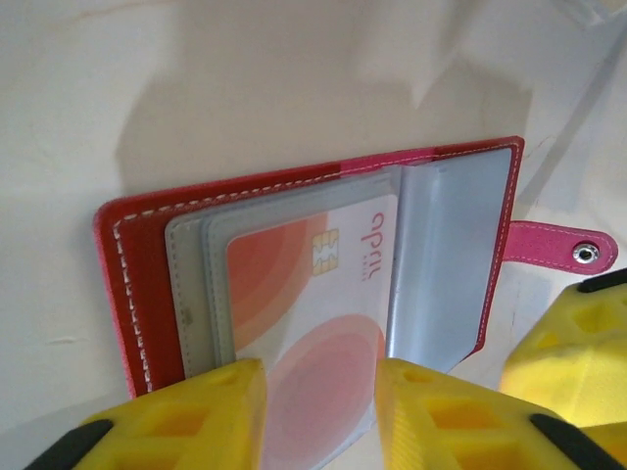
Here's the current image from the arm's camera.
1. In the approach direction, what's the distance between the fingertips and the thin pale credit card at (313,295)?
1.4 cm
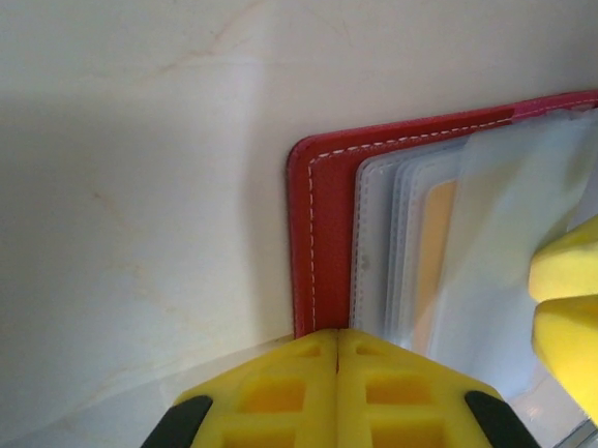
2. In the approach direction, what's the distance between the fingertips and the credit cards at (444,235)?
1.3 cm
